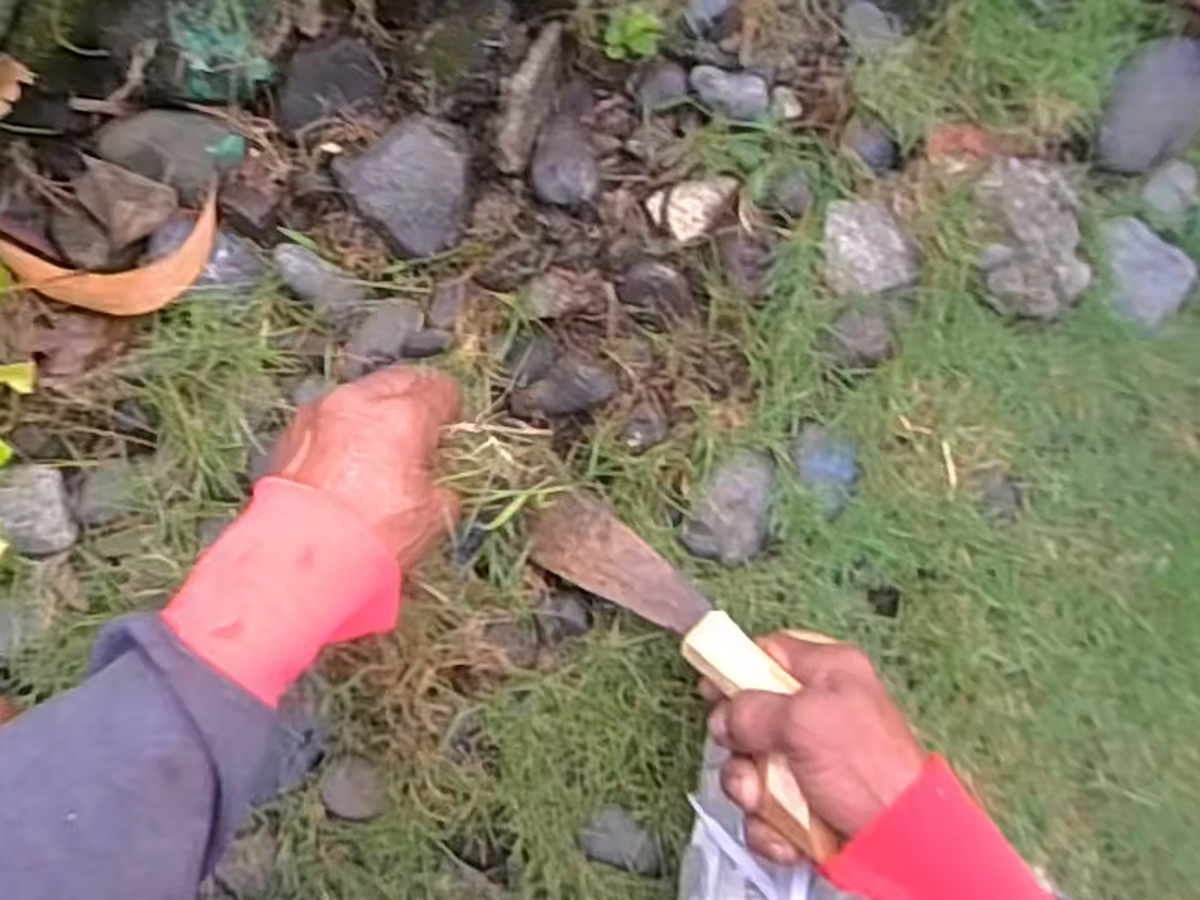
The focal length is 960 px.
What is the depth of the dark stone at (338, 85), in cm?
57.5
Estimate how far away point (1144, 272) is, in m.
0.567
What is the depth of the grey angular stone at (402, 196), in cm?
54.3
